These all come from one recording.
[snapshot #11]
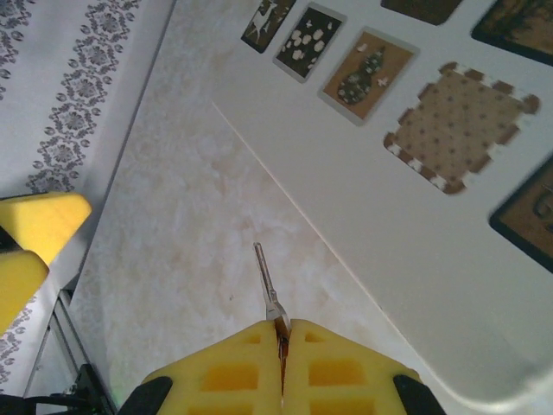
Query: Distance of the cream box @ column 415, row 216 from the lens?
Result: Looks like 123 mm.
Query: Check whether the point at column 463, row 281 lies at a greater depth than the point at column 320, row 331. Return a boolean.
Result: true
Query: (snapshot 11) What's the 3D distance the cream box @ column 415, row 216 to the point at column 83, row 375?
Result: approx 508 mm
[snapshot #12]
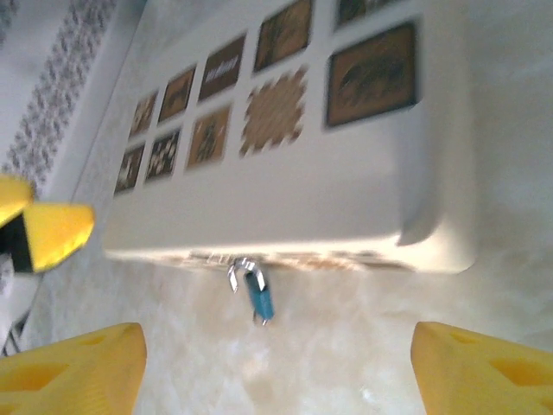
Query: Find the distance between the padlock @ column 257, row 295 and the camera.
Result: The camera is 213 mm from the padlock @ column 257, row 295.
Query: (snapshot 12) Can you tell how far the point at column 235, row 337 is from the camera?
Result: Close to 255 mm.
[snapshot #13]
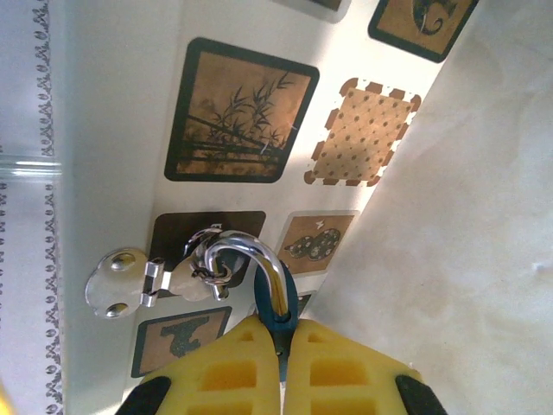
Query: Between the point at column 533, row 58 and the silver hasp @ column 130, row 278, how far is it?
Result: 101 mm or so.
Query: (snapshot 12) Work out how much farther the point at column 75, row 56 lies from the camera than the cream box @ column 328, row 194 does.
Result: I'd say 530 mm.
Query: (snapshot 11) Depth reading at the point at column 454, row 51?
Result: About 127 mm from the camera.
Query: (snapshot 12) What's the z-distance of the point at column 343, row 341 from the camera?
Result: 198 mm, roughly.
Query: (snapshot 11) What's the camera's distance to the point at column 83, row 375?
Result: Around 457 mm.
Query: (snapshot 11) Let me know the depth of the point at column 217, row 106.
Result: 238 mm, roughly.
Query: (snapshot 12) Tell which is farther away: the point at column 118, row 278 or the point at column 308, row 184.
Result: The point at column 118, row 278 lies farther out.
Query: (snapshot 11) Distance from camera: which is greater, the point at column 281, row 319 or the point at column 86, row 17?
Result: The point at column 86, row 17 is deeper.
